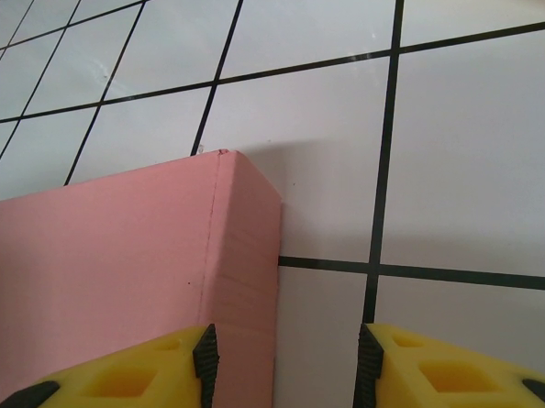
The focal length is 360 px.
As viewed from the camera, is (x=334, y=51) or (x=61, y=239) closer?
(x=61, y=239)

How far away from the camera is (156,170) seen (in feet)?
0.433

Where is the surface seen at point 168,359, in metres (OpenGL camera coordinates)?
(-0.020, -0.031, -0.071)

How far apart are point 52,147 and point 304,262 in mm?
217

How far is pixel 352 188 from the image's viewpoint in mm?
144

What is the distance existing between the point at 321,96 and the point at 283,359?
116mm

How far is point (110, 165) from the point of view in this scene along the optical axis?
222mm

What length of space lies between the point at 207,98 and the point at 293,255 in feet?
0.364

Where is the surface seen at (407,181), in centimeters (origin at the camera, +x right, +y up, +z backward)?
(5.1, 0.8, -13.5)

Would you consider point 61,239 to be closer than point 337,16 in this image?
Yes

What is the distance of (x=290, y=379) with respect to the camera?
0.125 m

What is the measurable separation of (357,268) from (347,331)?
22 millimetres

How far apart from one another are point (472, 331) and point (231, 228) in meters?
0.080

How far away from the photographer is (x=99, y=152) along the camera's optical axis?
0.232m

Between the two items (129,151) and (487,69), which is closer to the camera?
(487,69)

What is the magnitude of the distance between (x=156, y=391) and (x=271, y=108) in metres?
0.146

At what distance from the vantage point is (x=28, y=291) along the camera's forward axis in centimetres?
14.1

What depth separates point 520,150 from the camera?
12.2 centimetres

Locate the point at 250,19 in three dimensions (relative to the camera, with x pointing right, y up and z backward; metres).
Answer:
(-0.013, 0.111, -0.219)

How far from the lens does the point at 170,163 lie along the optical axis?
0.428 feet

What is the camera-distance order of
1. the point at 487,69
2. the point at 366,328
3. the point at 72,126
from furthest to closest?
the point at 72,126 > the point at 487,69 > the point at 366,328

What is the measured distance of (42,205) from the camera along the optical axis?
154 mm

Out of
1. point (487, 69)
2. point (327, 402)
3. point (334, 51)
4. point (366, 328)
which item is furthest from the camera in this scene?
point (334, 51)
